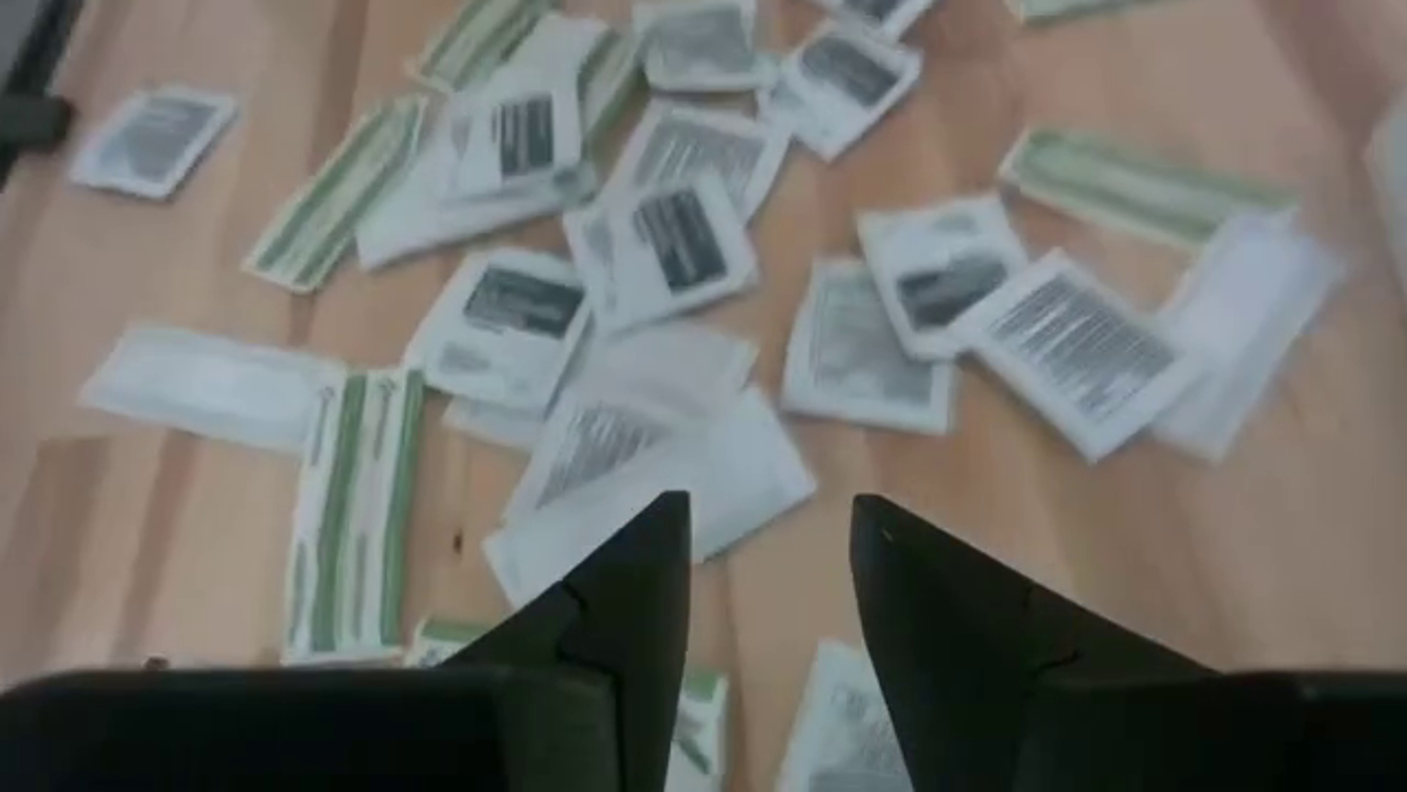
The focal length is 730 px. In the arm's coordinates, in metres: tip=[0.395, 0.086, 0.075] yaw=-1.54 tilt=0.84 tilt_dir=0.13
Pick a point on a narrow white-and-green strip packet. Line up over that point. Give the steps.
Narrow white-and-green strip packet: at (304, 240)
Going straight down, the gripper lands at: (796, 616)
Offset right in the image ~ -0.166 m
Offset up in the image ~ 0.126 m
Image right, in the arm's axes = (cos(yaw), sin(yaw)) = (cos(-1.54), sin(-1.54)) = (0.031, -1.000)
Image up, in the arm's axes = (-sin(yaw), cos(yaw)) = (1.000, 0.031)
Move = offset right * image right + offset up * image up = -0.166 * (0.031, -1.000) + 0.126 * (1.000, 0.031) = (0.121, 0.170) m
Target = tip + move = (0.395, 0.086) + (0.121, 0.170) = (0.516, 0.256) m
Distance to move = sqrt(0.121**2 + 0.170**2) = 0.209 m
Lined up before the move (within 0.02 m)? 0.209 >= 0.02, so no
